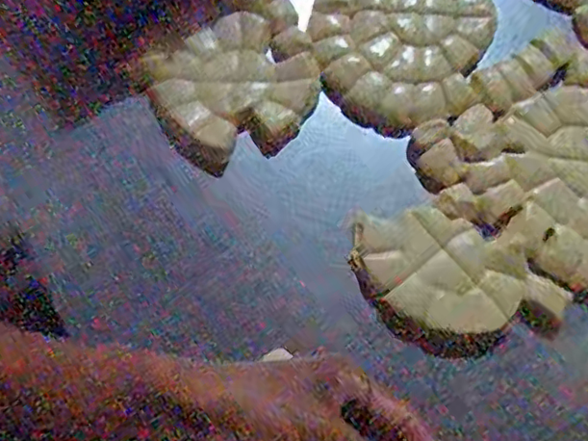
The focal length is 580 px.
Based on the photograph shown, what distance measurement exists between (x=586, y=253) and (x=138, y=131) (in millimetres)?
427

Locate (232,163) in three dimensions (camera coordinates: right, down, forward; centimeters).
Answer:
(-6.0, -5.6, 56.4)

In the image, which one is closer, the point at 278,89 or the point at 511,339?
the point at 511,339

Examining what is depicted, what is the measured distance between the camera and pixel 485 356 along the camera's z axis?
0.52 metres

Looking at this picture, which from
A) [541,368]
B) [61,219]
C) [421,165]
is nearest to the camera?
[61,219]

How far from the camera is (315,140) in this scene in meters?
0.58

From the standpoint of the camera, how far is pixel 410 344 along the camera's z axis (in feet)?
1.69

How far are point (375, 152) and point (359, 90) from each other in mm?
68

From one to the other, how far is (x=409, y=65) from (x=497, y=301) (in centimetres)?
24.7

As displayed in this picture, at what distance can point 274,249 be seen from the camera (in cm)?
53.9

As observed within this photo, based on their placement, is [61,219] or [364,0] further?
[364,0]

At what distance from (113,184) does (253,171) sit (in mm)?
137

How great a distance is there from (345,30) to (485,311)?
31.5cm

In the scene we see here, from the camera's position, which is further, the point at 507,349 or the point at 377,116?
the point at 377,116

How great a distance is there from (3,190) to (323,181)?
0.28 metres

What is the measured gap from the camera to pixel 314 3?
62.2 cm

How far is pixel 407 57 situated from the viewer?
0.60 meters

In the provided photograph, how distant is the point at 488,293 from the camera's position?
0.54 metres

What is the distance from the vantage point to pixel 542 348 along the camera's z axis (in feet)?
1.70

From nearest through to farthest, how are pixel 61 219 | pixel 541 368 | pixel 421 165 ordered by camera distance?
pixel 61 219 → pixel 541 368 → pixel 421 165

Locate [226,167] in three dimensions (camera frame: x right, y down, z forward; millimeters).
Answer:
(-66, -52, 563)

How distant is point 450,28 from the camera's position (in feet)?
2.01

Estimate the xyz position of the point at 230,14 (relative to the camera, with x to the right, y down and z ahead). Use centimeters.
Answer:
(-6.6, -21.4, 59.5)
